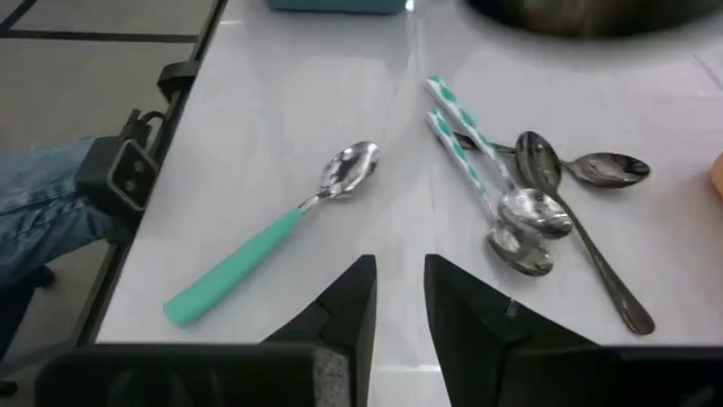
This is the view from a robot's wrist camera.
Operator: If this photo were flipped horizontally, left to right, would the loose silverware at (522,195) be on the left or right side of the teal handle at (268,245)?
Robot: Left.
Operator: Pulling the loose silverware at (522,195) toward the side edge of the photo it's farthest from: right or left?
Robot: Left.
